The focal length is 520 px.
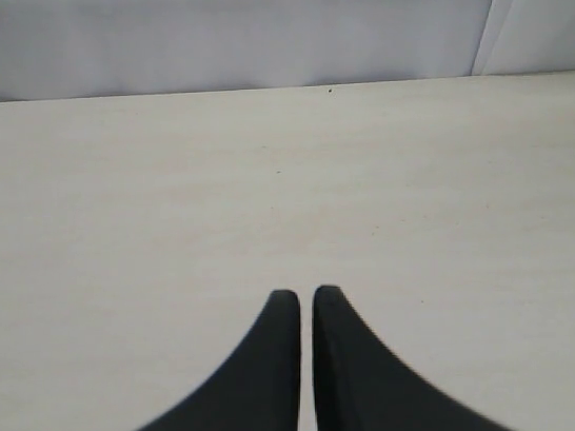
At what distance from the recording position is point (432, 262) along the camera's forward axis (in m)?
0.423

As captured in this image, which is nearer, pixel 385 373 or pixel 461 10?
pixel 385 373

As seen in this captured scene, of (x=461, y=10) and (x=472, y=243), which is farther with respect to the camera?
(x=461, y=10)

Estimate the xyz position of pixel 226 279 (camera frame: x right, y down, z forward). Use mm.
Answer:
(-48, 51, 410)

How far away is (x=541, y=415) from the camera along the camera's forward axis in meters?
0.313

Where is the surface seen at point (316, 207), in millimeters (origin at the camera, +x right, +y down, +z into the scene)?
(27, -8, 490)

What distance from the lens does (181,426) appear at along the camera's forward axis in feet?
0.224

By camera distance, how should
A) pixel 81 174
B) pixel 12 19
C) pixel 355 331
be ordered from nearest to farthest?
1. pixel 355 331
2. pixel 81 174
3. pixel 12 19

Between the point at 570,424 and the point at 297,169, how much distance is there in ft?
1.090

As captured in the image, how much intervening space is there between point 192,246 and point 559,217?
0.329 meters

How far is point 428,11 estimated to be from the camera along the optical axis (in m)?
0.688

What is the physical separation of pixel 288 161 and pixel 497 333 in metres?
0.282

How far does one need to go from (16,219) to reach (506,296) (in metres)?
0.425

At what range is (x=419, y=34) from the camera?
0.708m

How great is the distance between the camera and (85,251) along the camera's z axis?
441 millimetres

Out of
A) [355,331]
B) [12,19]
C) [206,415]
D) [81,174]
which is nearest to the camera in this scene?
[206,415]

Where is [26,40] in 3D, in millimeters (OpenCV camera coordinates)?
(-335, -225, 668)

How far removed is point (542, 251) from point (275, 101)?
1.274 feet

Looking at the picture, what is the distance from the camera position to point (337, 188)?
517 mm

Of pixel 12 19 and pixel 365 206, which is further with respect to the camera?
pixel 12 19

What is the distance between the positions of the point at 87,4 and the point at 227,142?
0.848 ft

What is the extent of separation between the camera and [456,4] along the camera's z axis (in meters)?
0.686

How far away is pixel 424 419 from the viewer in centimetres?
6.8
